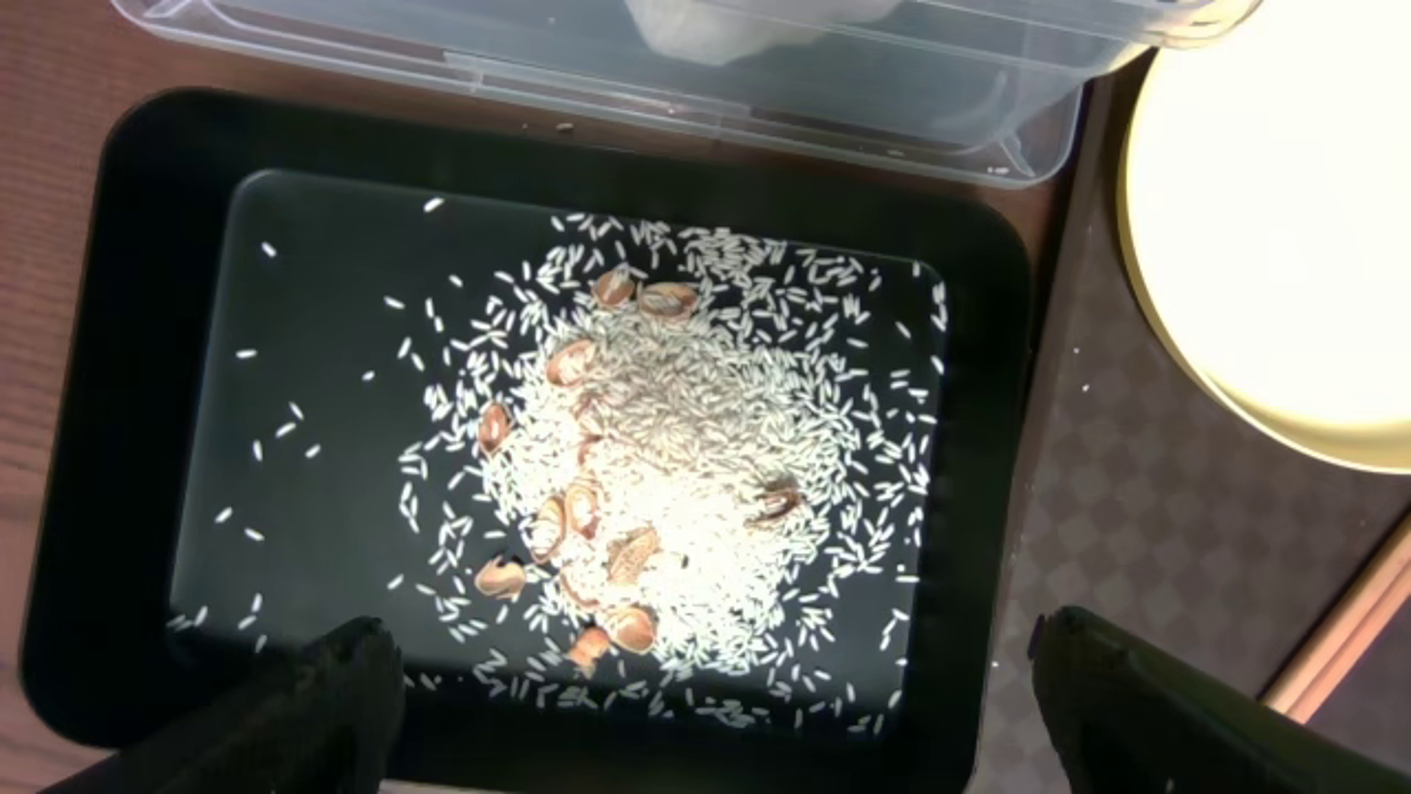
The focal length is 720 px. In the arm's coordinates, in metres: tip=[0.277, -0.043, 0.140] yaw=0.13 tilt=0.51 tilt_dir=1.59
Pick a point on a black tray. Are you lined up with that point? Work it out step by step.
Black tray: at (115, 680)
Spot straight below the gripper: (678, 522)
Offset right in the picture ≈ -0.171 m
Offset up in the picture ≈ -0.047 m
Picture right, in the arm's axes = (cos(yaw), sin(yaw)) = (cos(0.13), sin(0.13)) = (0.992, 0.130)
Picture up, in the arm's axes = (-sin(yaw), cos(yaw)) = (-0.130, 0.992)
Move = offset right × picture right + offset up × picture up = -0.171 × (0.992, 0.130) + (-0.047) × (-0.130, 0.992) = (-0.164, -0.069) m
New position = tip + move = (0.277, -0.043) + (-0.164, -0.069) = (0.113, -0.112) m
Distance to move = √((-0.164)² + (-0.069)²) = 0.178 m
Lined up (within 0.02 m)? 0.178 ≥ 0.02, so no
